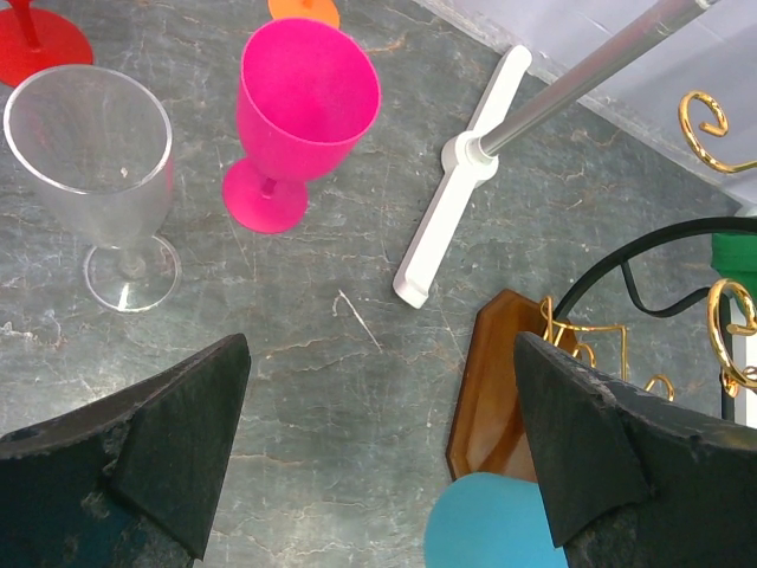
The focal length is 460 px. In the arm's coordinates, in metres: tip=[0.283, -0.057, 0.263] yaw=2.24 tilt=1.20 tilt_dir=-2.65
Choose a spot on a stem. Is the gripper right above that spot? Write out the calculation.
Stem: pixel (30, 30)
Going straight down, the gripper lands at: (250, 388)
Error right in the picture ≈ -0.183 m
Error up in the picture ≈ 0.253 m
Picture right, in the arm's axes = (cos(yaw), sin(yaw)) = (cos(2.24), sin(2.24)) = (-0.620, 0.784)
Picture up, in the arm's axes = (-sin(yaw), cos(yaw)) = (-0.784, -0.620)
Move = error right × picture right + error up × picture up = -0.183 × (-0.620, 0.784) + 0.253 × (-0.784, -0.620) = (-0.085, -0.300) m
Target = tip + move = (0.283, -0.057) + (-0.085, -0.300) = (0.198, -0.357) m
Length of the move = √((-0.085)² + (-0.300)²) = 0.312 m
Lined up (within 0.02 m)? 0.312 ≥ 0.02, so no
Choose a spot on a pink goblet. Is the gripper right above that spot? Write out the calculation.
Pink goblet: pixel (309, 101)
Going straight down, the gripper lands at: (250, 388)
Error right in the picture ≈ 0.009 m
Error up in the picture ≈ 0.195 m
Picture right, in the arm's axes = (cos(yaw), sin(yaw)) = (cos(2.24), sin(2.24)) = (-0.620, 0.784)
Picture up, in the arm's axes = (-sin(yaw), cos(yaw)) = (-0.784, -0.620)
Move = error right × picture right + error up × picture up = 0.009 × (-0.620, 0.784) + 0.195 × (-0.784, -0.620) = (-0.158, -0.114) m
Target = tip + move = (0.283, -0.057) + (-0.158, -0.114) = (0.125, -0.171) m
Length of the move = √((-0.158)² + (-0.114)²) = 0.195 m
Lined up (within 0.02 m)? 0.195 ≥ 0.02, so no
